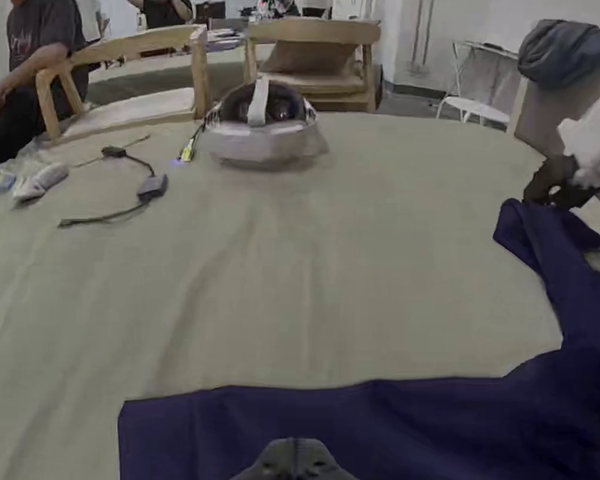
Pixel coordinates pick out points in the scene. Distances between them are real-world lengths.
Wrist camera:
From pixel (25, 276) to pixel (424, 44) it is 3795 mm.
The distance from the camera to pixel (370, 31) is 1194 mm.
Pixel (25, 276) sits 323 mm from the camera.
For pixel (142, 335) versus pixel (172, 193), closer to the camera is pixel (142, 335).
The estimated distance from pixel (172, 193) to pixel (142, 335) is 260 mm.
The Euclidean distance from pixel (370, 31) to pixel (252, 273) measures 1279 mm.
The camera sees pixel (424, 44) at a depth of 3040 mm.
